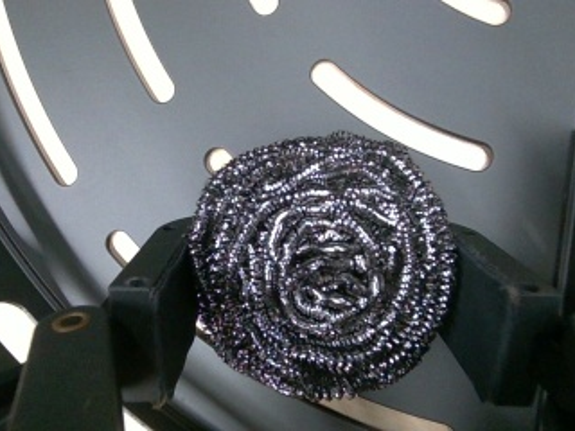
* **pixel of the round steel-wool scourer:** (x=322, y=273)
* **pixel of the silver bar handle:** no silver bar handle in this image
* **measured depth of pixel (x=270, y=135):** 11.7 centimeters
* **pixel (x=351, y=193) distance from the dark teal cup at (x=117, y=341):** no dark teal cup in this image
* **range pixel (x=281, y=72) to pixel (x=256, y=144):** 2.3 centimeters
